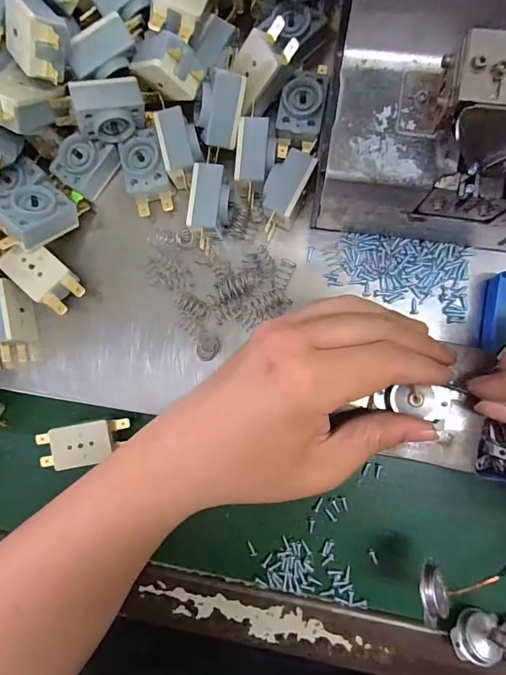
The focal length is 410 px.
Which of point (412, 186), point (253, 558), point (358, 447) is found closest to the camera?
point (412, 186)

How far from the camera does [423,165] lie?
0.544 ft

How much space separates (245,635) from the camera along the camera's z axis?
0.260 meters

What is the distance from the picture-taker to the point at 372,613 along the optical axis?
0.844 ft

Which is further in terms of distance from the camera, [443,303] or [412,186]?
[443,303]

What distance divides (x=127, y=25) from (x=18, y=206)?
0.114 m

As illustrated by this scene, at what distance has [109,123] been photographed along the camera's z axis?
0.761 ft

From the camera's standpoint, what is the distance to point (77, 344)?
26.1cm

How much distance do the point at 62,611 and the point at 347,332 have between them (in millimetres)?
211

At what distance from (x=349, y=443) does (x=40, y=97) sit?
0.238 meters

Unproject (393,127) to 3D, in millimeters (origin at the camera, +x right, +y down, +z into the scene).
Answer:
(58, -86, 168)

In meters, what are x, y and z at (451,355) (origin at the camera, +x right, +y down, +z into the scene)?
(0.099, 0.009, 0.202)

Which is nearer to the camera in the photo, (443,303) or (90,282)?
(443,303)

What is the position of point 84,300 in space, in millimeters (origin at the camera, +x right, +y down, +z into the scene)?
(-110, -24, 265)

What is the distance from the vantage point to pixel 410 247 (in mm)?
239

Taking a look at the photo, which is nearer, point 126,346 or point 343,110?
point 343,110

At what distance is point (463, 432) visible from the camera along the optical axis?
0.688 feet

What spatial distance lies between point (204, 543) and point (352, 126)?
258 millimetres

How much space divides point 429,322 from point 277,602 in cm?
20.1

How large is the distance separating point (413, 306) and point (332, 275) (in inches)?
1.99

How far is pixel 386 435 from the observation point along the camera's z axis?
7.59 inches

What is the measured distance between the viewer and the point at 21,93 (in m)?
0.208

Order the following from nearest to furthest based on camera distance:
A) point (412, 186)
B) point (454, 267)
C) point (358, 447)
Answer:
point (412, 186), point (358, 447), point (454, 267)
